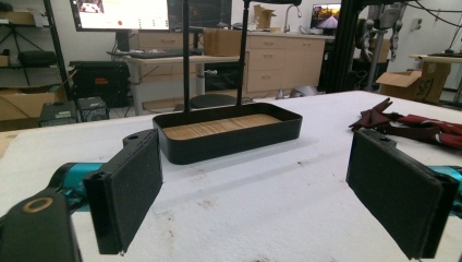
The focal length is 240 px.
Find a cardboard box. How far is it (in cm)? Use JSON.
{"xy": [416, 85], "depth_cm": 196.4}
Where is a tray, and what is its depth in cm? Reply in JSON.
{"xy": [228, 121], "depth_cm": 37.3}
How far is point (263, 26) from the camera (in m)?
3.15
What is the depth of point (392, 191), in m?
0.07
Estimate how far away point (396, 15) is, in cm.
300.0
